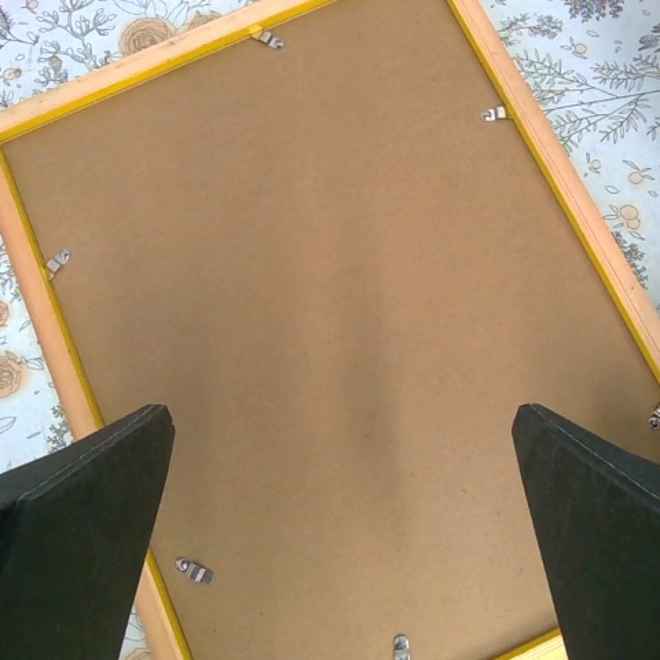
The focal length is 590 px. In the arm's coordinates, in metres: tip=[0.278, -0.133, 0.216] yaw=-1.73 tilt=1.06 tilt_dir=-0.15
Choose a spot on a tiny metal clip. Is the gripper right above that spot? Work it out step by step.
Tiny metal clip: at (200, 574)
Where the gripper would land: (355, 433)
Offset right in the image ~ -0.088 m
Offset up in the image ~ -0.080 m
Image right, in the arm's axes = (cos(yaw), sin(yaw)) = (cos(-1.73), sin(-1.73)) = (-0.159, -0.987)
Image up, in the arm's axes = (-sin(yaw), cos(yaw)) = (0.987, -0.159)
Move = offset right * image right + offset up * image up = -0.088 * (-0.159, -0.987) + (-0.080) * (0.987, -0.159) = (-0.065, 0.100) m
New position = tip + move = (0.278, -0.133) + (-0.065, 0.100) = (0.213, -0.033) m
Distance to move = sqrt((-0.065)**2 + 0.100**2) = 0.119 m
Lined up (within 0.02 m)? 0.119 >= 0.02, so no
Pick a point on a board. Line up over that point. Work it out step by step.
Board: at (345, 281)
Where the gripper would land: (355, 433)
Offset right in the image ~ -0.006 m
Offset up in the image ~ 0.093 m
Image right, in the arm's axes = (cos(yaw), sin(yaw)) = (cos(-1.73), sin(-1.73)) = (-0.159, -0.987)
Image up, in the arm's axes = (-sin(yaw), cos(yaw)) = (0.987, -0.159)
Move = offset right * image right + offset up * image up = -0.006 * (-0.159, -0.987) + 0.093 * (0.987, -0.159) = (0.093, -0.009) m
New position = tip + move = (0.278, -0.133) + (0.093, -0.009) = (0.371, -0.142) m
Distance to move = sqrt(0.093**2 + (-0.009)**2) = 0.093 m
Lined up to begin with (within 0.02 m)? 0.093 >= 0.02, so no
